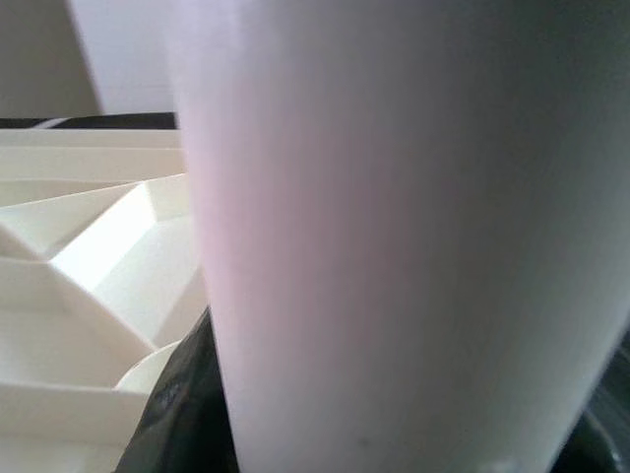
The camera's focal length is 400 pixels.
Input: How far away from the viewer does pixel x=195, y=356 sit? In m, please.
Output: It's roughly 0.065m from the lens.
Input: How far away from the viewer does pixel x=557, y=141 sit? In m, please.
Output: The camera is 0.042m from pixel x=557, y=141.
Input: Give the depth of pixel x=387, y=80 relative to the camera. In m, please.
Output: It's about 0.041m away.
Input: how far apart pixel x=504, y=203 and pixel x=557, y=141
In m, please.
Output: Estimated: 0.008m.
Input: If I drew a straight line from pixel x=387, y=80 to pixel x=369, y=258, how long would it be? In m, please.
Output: About 0.020m.
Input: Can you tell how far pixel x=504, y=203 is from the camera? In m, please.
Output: Looks like 0.044m.
